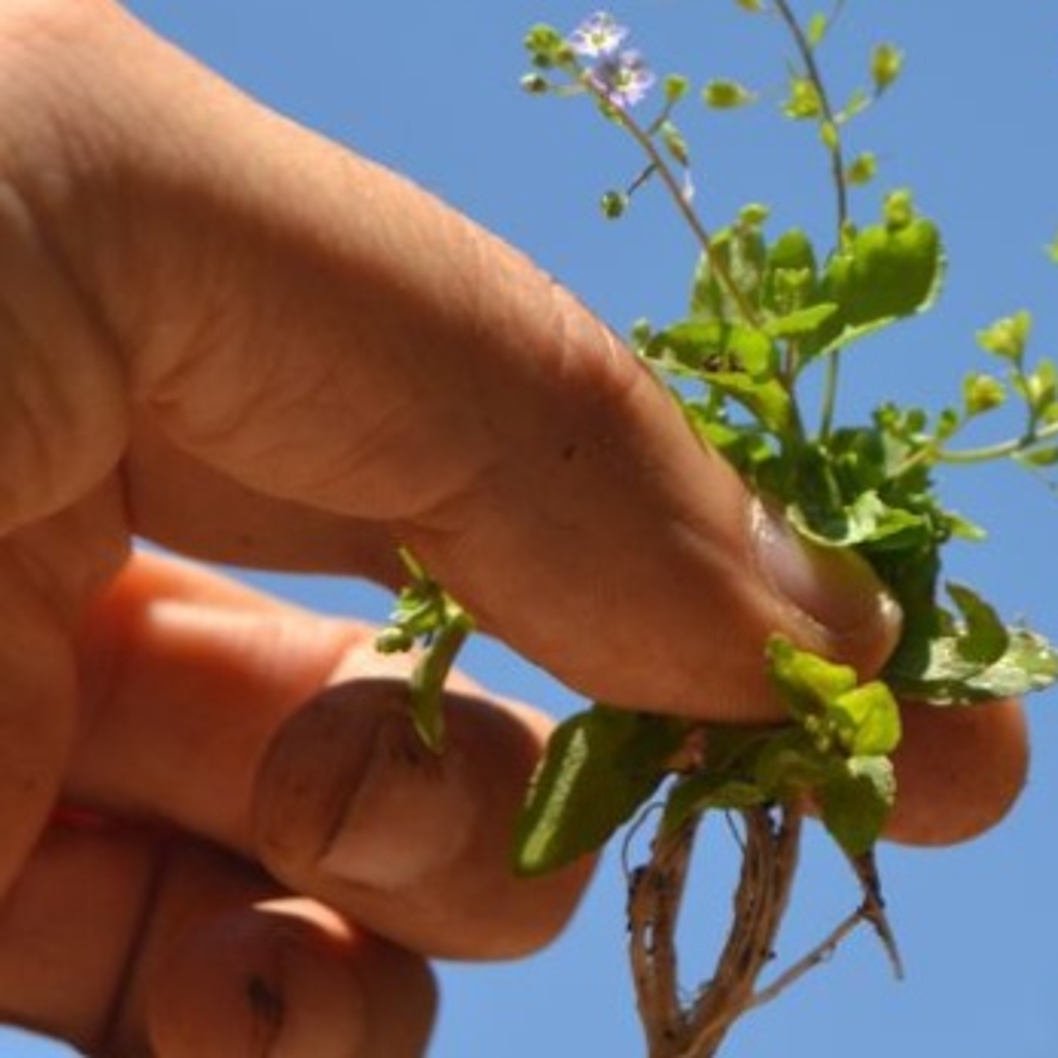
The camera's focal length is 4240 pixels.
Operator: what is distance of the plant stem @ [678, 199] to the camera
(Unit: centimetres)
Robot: 33 centimetres.
